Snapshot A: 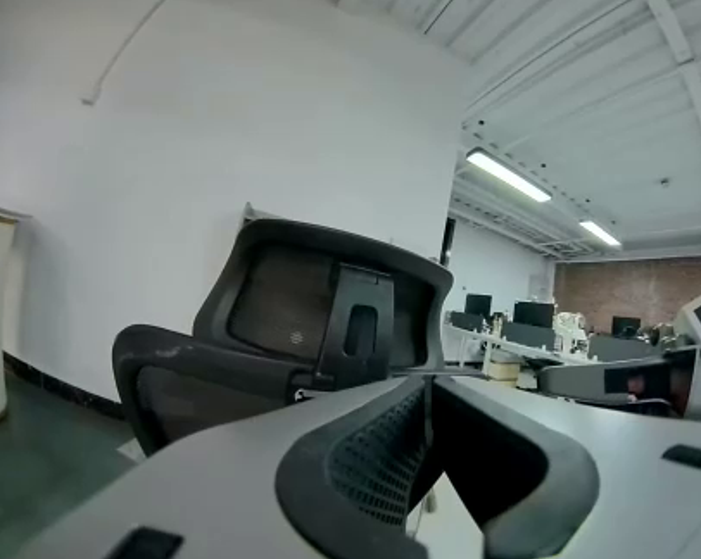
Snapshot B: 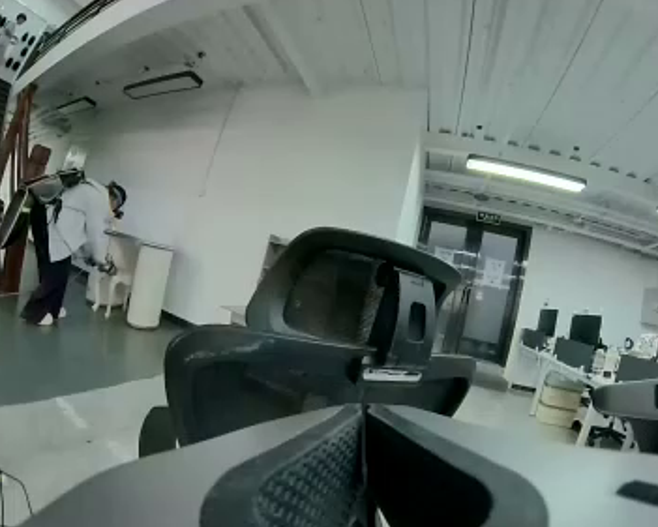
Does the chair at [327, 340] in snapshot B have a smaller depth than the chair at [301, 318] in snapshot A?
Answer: no
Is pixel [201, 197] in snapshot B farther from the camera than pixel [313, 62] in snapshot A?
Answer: yes
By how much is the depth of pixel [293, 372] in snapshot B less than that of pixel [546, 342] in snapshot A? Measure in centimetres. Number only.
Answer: 183.5
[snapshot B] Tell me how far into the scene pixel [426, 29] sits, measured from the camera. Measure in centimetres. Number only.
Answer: 145.7
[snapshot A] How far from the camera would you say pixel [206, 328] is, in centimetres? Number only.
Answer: 30.6
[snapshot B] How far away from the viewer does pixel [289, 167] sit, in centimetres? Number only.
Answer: 226.2
